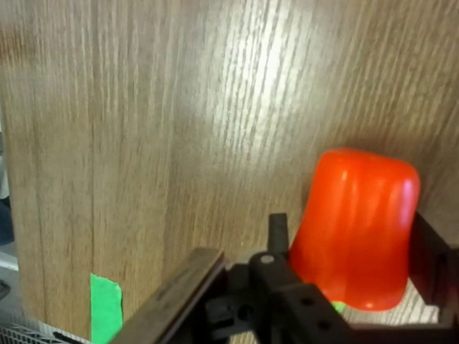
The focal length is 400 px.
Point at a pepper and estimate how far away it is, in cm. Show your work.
Position in the image: (355, 227)
Edges: (303, 215), (408, 243)
Apparent size = sqrt((408 - 303)^2 + (243 - 215)^2) = 109 px
Actual size: about 4.1 cm
Distance = focal length * actual size / apparent size = 400 * 4.1 / 109 = 15.0 cm
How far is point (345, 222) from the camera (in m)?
0.147
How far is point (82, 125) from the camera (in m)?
0.206
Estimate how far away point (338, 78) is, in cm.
16.3
